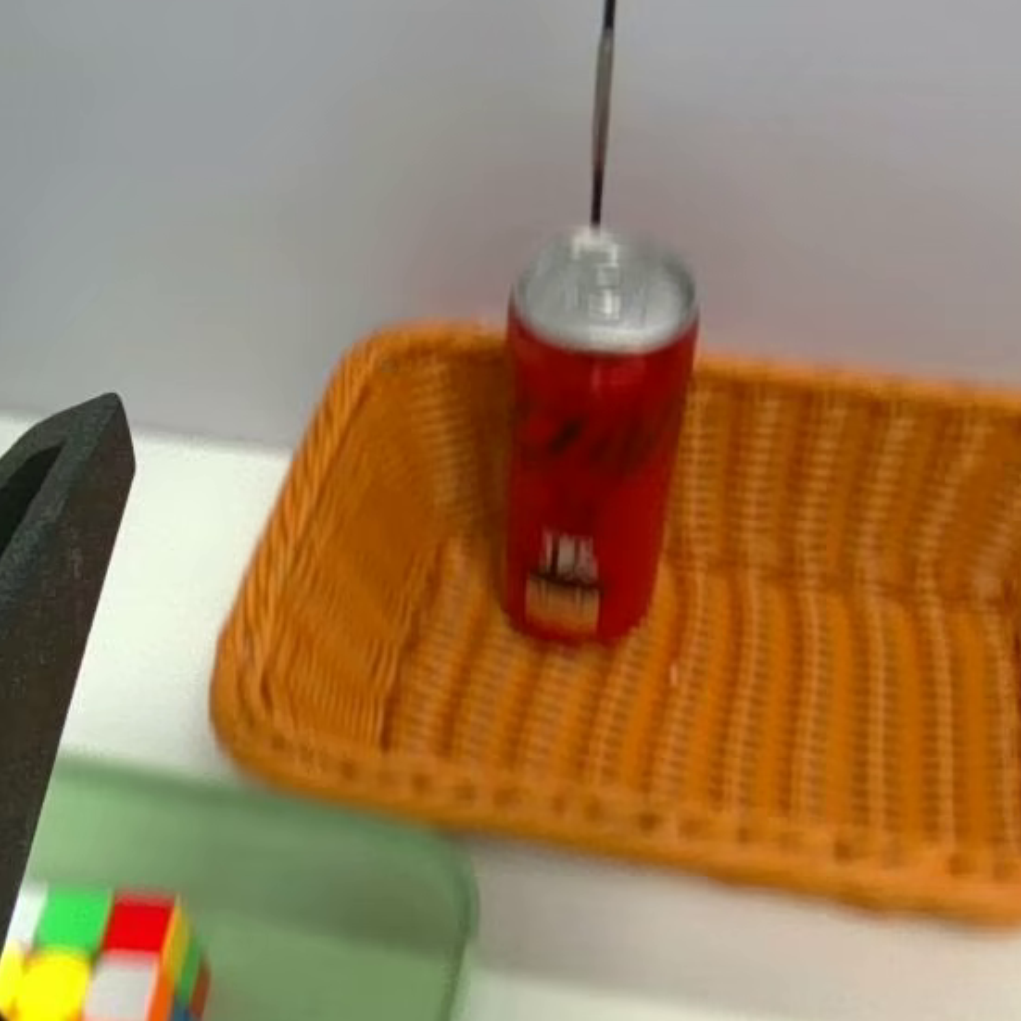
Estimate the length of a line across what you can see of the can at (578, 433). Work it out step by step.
Physical span ≈ 5.1 cm
Opposite edges: (511, 432), (676, 435)
Span in the image = sqrt((676 - 511)^2 + (435 - 432)^2) = 165 px
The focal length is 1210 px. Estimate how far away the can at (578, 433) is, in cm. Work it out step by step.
Distance from the camera = focal length * physical span / span in the image = 1210 * 5.1 / 165 = 37.4 cm
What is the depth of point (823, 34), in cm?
35.5
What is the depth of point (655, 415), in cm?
36.2
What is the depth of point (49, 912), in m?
0.332
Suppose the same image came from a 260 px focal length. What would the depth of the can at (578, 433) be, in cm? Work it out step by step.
Distance from the camera = focal length * physical span / span in the image = 260 * 5.1 / 165 = 8.0 cm
